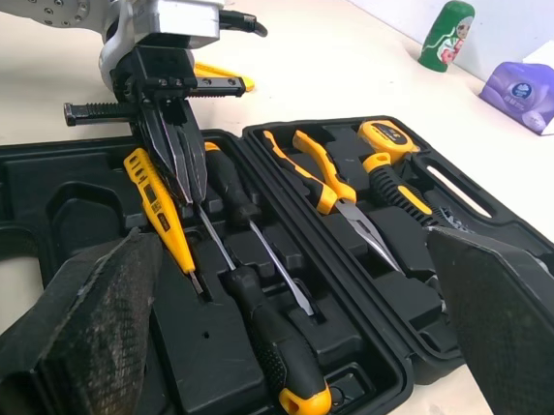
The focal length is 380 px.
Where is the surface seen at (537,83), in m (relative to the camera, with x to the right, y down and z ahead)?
(0.382, -0.182, 0.559)

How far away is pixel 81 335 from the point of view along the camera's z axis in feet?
0.186

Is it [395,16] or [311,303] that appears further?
[395,16]

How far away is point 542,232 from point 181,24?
0.368 m

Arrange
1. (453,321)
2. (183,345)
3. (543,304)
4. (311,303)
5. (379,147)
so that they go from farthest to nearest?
(379,147) > (311,303) > (183,345) > (453,321) > (543,304)

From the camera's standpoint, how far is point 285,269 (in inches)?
9.16

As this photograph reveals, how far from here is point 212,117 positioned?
1.238ft

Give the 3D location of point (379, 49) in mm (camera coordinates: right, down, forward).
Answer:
(184, -284, 684)

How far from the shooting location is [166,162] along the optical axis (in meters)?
0.238

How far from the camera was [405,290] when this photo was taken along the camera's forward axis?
0.231 m

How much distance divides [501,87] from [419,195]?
0.417 m

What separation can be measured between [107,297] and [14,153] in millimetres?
226

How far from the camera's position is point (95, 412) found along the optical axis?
2.35 inches

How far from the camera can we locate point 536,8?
0.618m

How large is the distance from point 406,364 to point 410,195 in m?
0.145

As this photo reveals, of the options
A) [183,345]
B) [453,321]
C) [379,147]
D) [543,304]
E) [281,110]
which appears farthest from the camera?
[281,110]

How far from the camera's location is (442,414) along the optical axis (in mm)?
204

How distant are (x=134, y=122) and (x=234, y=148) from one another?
0.255ft

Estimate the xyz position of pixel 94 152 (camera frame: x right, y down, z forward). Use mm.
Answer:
(-126, -38, 260)

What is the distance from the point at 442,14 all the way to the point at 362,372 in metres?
0.655

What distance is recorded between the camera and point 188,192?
0.798ft

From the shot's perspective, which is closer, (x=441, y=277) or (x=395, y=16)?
(x=441, y=277)

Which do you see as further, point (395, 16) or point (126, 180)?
point (395, 16)
